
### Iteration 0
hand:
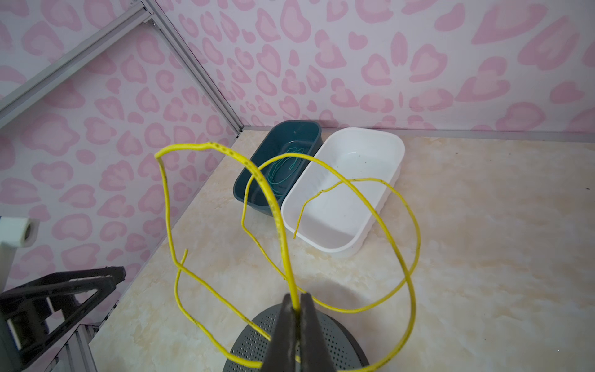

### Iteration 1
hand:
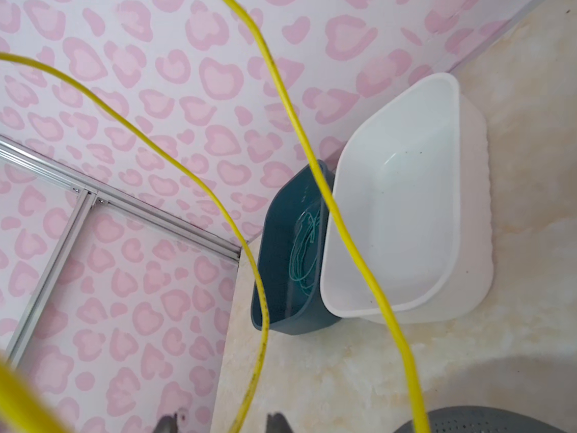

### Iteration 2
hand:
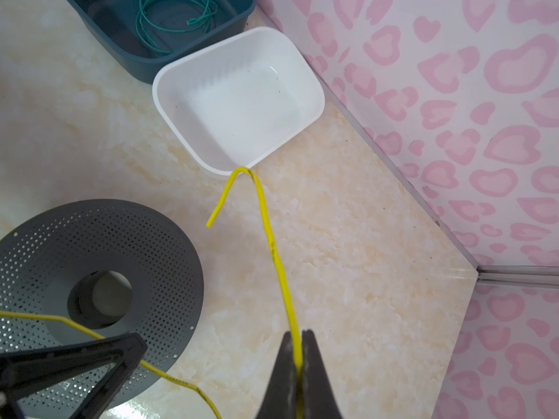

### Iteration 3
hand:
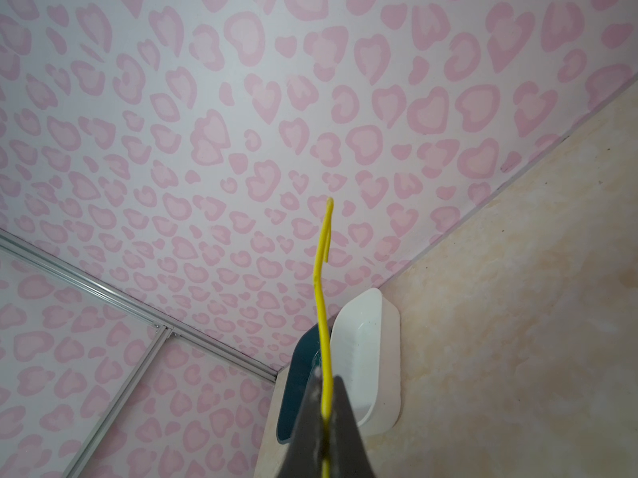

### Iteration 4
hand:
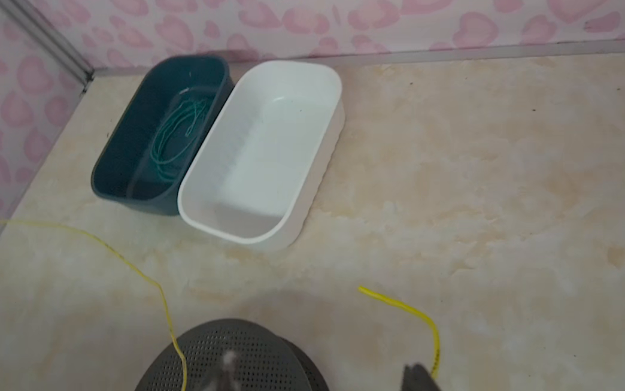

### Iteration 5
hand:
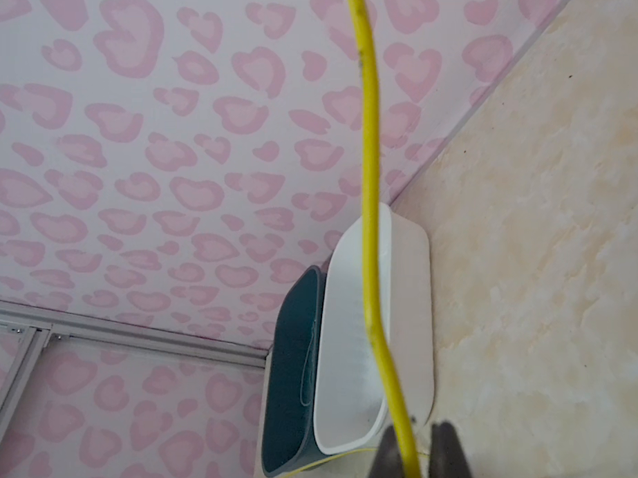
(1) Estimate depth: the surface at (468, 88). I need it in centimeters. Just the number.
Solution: 54.2
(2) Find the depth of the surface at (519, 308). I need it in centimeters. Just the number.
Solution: 38.5
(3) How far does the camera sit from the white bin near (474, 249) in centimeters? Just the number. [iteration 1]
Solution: 31.5
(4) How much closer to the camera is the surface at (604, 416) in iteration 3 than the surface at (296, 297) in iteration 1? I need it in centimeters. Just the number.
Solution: 32.3
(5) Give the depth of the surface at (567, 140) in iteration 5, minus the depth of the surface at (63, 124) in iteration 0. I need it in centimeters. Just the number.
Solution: -11.6
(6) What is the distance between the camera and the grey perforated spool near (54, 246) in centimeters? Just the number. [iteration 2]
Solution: 25.2
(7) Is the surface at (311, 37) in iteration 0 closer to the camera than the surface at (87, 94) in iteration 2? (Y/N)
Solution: N.
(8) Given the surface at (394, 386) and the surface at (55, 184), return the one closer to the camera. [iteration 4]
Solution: surface at (394, 386)
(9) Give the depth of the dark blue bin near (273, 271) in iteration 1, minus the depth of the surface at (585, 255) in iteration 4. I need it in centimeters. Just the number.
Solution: 19.0
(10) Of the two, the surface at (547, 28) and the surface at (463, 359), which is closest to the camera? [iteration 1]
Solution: surface at (463, 359)
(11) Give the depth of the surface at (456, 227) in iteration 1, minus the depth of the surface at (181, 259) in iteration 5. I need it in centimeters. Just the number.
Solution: -53.8
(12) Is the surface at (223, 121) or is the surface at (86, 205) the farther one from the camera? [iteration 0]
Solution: surface at (223, 121)
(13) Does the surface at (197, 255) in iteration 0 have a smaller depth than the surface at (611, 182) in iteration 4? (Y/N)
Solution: N.
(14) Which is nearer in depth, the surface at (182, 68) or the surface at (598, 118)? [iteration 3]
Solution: surface at (598, 118)
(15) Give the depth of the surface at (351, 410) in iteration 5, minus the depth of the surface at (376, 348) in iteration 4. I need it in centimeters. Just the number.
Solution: 16.1
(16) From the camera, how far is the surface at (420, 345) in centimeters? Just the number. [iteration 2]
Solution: 45.3
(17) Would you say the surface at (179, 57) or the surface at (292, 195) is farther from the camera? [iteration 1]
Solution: surface at (292, 195)
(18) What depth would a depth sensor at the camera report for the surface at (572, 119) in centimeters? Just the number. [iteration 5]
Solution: 37.2
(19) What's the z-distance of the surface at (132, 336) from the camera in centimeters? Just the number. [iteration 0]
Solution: 47.3
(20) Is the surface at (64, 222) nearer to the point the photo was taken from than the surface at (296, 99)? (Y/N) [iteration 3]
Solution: N.
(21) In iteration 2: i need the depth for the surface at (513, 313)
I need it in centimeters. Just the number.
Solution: 48.3
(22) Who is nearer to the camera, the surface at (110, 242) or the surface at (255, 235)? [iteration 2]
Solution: surface at (110, 242)
